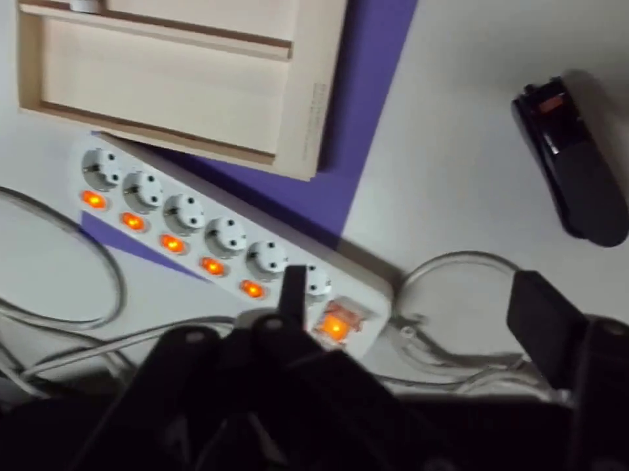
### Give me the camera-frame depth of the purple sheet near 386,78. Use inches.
15.5 in

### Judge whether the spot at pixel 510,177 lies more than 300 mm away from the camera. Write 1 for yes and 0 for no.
1

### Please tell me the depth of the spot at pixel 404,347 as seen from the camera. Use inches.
17.9 in

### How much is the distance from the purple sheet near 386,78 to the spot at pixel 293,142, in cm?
9.2 cm

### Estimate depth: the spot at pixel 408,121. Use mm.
400 mm

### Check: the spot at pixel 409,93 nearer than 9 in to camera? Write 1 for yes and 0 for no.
0

